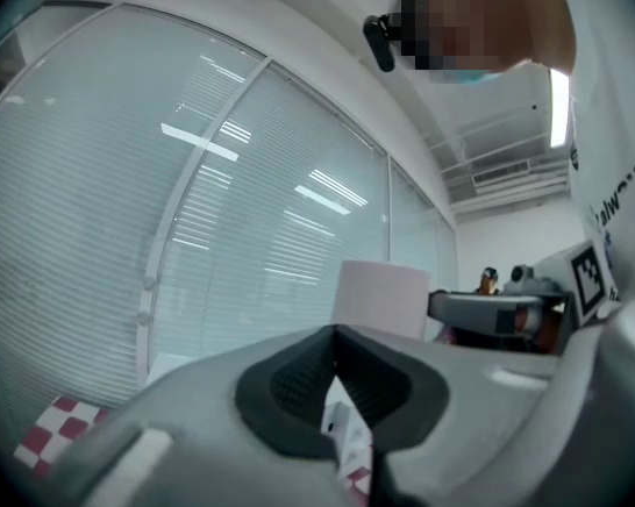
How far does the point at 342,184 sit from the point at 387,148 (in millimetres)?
879

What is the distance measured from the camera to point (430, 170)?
7.603 ft

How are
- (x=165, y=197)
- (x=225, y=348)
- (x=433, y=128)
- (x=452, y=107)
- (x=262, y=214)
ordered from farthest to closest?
(x=433, y=128)
(x=452, y=107)
(x=262, y=214)
(x=225, y=348)
(x=165, y=197)

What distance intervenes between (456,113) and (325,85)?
7.052 feet

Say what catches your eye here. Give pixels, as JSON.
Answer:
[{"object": "cup", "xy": [382, 292]}]

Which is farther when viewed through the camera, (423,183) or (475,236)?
(475,236)

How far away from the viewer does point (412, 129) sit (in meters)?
2.09

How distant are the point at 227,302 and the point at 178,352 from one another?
0.816 ft

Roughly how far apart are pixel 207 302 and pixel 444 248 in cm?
285.1

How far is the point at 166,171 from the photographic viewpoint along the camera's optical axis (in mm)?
487

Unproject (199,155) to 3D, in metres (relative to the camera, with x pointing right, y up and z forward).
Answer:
(-0.474, 0.383, 0.563)

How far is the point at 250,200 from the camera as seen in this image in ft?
2.28

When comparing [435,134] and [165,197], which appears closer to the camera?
[165,197]

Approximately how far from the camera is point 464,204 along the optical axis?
8.763ft

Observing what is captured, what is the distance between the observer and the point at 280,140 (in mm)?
800

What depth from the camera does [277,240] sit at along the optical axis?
757 mm

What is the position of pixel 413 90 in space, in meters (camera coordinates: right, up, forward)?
(1.339, 2.280, 1.673)

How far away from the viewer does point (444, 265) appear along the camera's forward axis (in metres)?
2.18
